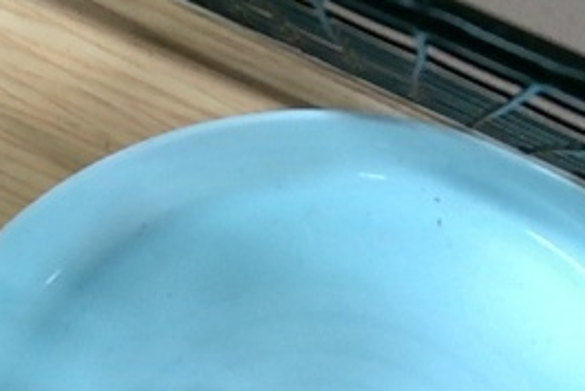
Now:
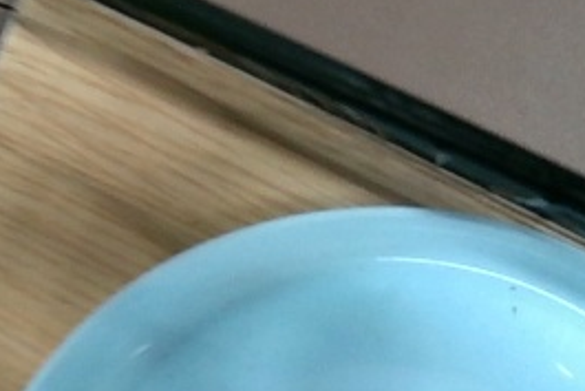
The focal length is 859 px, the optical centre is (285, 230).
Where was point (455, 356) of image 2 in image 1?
[380, 275]
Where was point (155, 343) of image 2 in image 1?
[66, 270]
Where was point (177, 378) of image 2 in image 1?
[92, 309]
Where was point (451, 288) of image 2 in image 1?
[372, 201]
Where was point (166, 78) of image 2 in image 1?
out of view
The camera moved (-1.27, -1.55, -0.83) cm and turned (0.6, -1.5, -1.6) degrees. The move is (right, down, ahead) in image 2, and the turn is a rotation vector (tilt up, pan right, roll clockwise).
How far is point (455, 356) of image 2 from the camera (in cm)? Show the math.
Same point in image 1: (380, 275)
Lens distortion: small
Corrected for the turn = (380, 275) rotated by (-0.6, 1.5, 1.6) degrees = (401, 287)
Parallax in y = 287 − 356 = -69 px
Pixels from centre = 287 − 230 = 57 px
Depth = (focal length × move down − pixels from centre × move ahead) ÷ parallax = (859 × (-1.55) − 57 × (-0.83)) ÷ (-69) = (-1331.45 − (-47.31)) ÷ (-69) = -1284.14 ÷ (-69) = 18.6 cm
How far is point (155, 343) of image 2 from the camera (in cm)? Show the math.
Same point in image 1: (66, 270)
Lens distortion: small
Corrected for the turn = (66, 270) rotated by (-0.6, 1.5, 1.6) degrees = (89, 273)
Parallax in y = 273 − 343 = -70 px
Pixels from centre = 273 − 230 = 43 px
Depth = (focal length × move down − pixels from centre × move ahead) ÷ parallax = (859 × (-1.55) − 43 × (-0.83)) ÷ (-70) = (-1331.45 − (-35.69)) ÷ (-70) = -1295.76 ÷ (-70) = 18.5 cm
